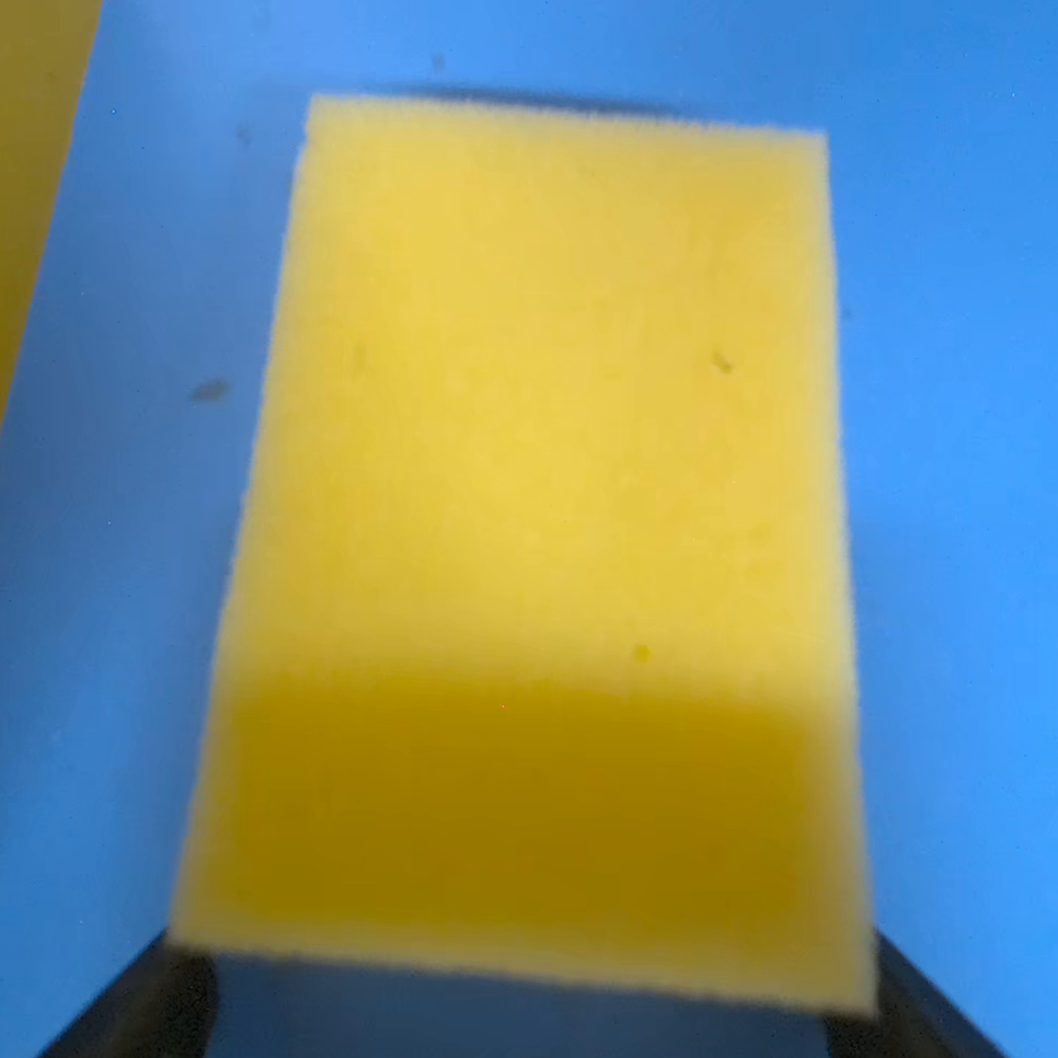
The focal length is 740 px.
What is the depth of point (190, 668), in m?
0.110
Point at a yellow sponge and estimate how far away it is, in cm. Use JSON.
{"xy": [535, 482], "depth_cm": 8.7}
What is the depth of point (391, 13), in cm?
14.4
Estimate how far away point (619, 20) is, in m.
0.143
